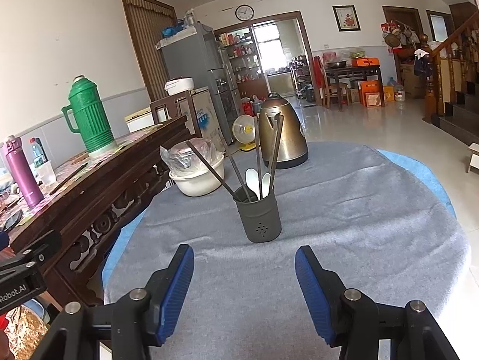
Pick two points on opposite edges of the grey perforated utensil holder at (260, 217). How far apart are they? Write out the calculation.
Actual size ≈ 7.4 cm
Opposite edges: (240, 217), (277, 209)
Apparent size = sqrt((277 - 240)^2 + (217 - 209)^2) = 38 px
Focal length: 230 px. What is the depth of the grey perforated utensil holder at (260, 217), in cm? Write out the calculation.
Depth = focal length * actual size / apparent size = 230 * 7.4 / 38 = 44.8 cm
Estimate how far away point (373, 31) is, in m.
3.354
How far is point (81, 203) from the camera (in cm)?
51.8
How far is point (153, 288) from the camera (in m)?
0.086
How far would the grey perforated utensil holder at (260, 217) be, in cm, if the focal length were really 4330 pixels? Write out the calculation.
Depth = focal length * actual size / apparent size = 4330 * 7.4 / 38 = 843.2 cm
